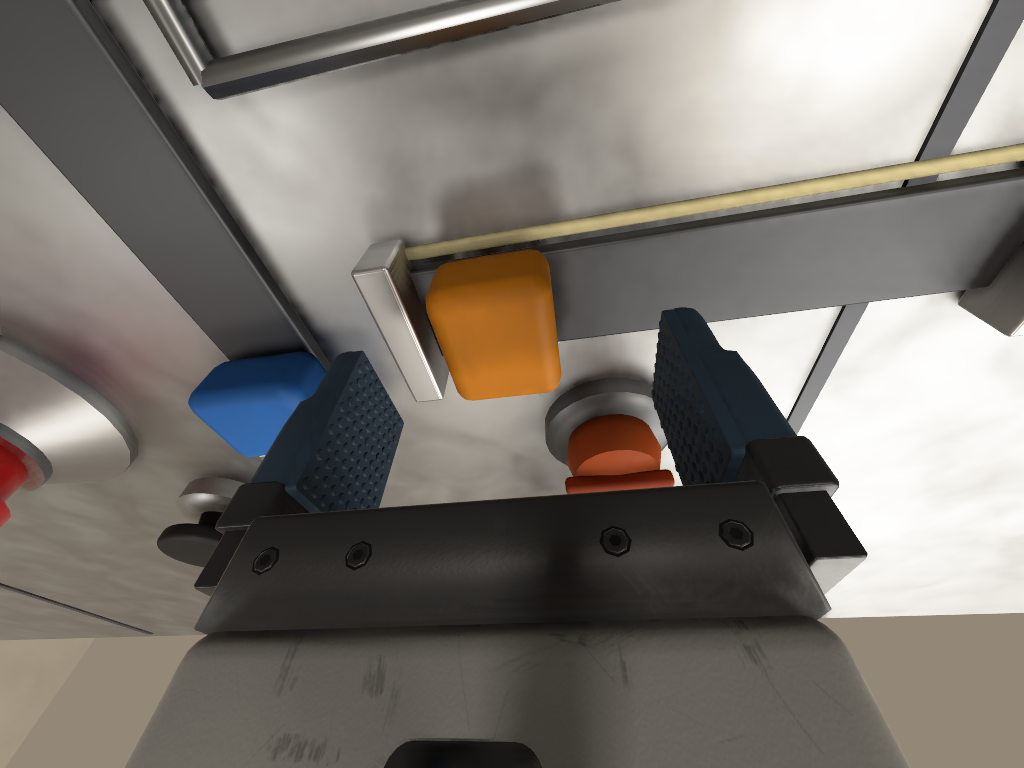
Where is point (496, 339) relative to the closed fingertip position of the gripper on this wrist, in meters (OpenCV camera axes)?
(-0.007, -0.014, 0.018)

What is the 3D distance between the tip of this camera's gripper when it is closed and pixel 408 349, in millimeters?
65

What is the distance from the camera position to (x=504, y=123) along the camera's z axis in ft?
0.447

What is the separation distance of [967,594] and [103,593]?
3.628ft

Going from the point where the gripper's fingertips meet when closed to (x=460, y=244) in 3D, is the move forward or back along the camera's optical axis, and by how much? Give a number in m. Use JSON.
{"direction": "forward", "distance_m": 0.032}

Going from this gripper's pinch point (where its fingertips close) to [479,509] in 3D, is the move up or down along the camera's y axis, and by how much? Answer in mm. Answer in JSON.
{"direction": "down", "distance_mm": 26}

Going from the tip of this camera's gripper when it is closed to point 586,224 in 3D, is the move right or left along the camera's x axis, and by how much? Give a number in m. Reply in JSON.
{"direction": "right", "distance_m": 0.030}

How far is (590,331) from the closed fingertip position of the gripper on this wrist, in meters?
0.073

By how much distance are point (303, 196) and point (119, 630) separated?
917 mm

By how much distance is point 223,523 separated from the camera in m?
0.081

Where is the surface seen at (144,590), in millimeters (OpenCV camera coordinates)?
(-488, 274, 500)

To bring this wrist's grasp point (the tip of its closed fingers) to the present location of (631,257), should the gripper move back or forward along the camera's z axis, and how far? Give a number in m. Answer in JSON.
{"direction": "forward", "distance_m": 0.030}

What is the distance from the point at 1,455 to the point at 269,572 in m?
0.302

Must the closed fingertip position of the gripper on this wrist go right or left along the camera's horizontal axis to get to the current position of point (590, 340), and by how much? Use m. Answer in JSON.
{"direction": "right", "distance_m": 0.041}

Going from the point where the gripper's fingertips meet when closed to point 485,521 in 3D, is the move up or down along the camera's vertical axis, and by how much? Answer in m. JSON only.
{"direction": "down", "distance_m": 0.027}

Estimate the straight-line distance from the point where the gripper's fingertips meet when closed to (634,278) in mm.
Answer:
79

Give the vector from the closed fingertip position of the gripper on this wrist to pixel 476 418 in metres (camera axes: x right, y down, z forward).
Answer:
(-0.024, 0.026, 0.117)

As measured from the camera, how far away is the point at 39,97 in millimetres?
127

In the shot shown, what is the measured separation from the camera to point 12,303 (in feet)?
0.634

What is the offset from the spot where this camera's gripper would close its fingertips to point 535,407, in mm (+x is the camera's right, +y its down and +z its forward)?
(14, 18, 108)
